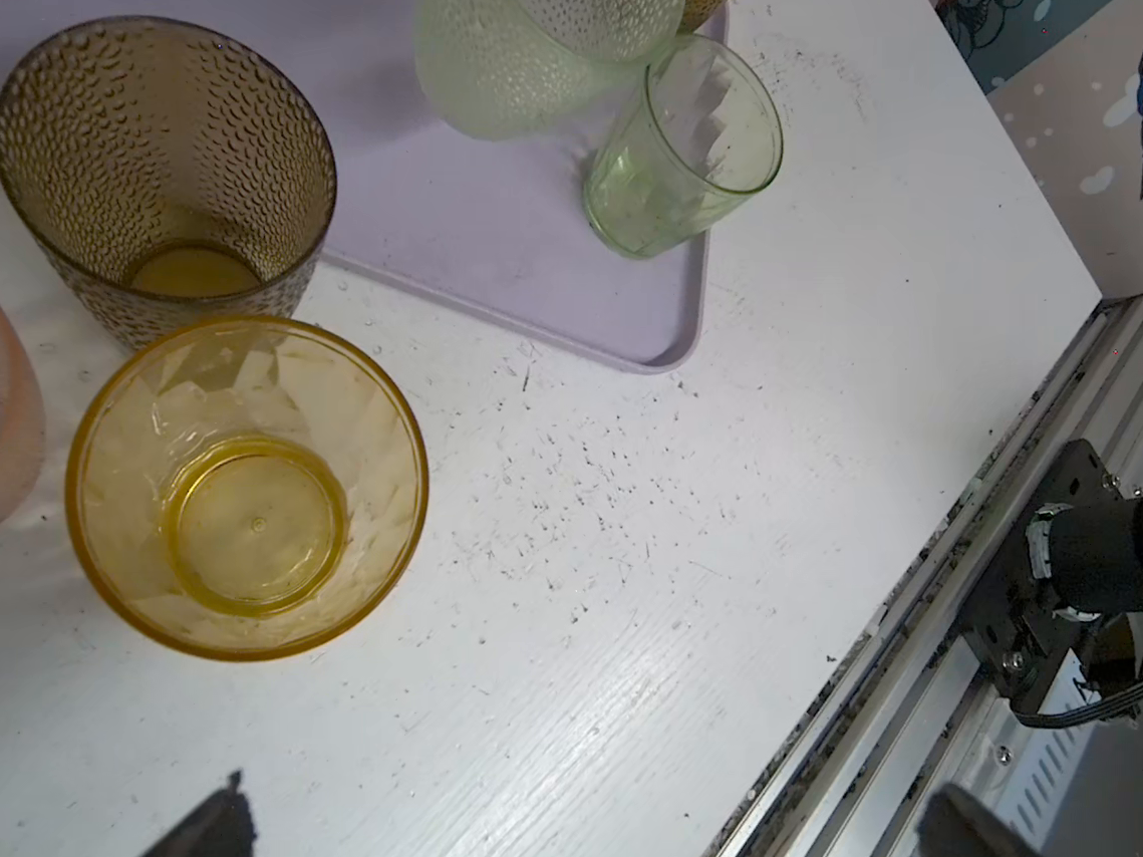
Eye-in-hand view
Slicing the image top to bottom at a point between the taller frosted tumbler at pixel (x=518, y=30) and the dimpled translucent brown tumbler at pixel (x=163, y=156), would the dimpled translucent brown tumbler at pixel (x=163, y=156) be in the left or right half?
Left
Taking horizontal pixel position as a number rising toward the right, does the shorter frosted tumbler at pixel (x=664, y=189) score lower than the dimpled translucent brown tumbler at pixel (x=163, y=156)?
No
